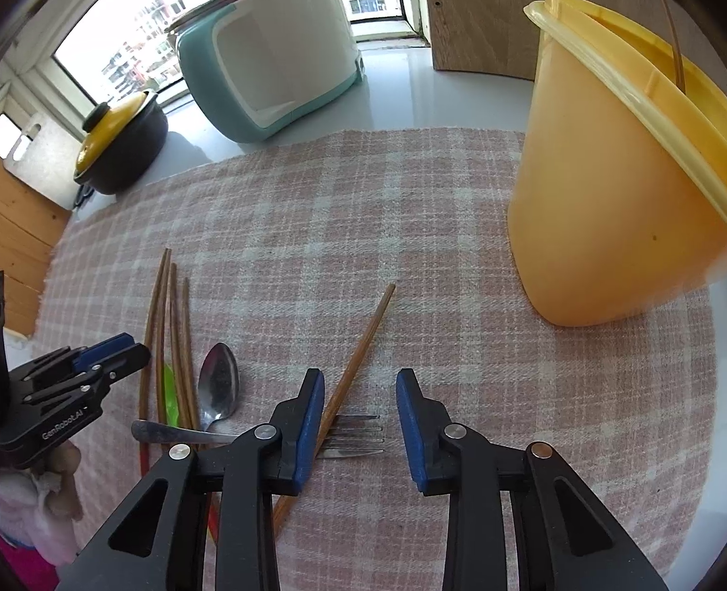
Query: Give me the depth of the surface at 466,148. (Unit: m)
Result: That's 0.190 m.
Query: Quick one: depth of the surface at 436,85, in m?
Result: The depth is 0.229 m.
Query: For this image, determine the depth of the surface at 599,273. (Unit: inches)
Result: Its depth is about 3.1 in.
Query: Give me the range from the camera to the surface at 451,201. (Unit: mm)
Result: 178 mm or so.
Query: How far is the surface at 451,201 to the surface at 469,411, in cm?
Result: Estimated: 13.0 cm.
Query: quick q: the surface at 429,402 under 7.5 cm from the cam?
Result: no
